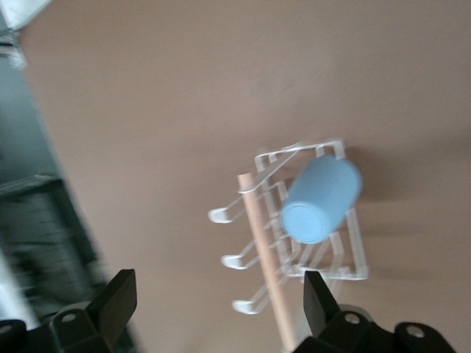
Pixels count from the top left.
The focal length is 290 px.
* **grip width for the light-blue cup:** 2.7 inches
* **the light-blue cup depth value:** 11.3 inches
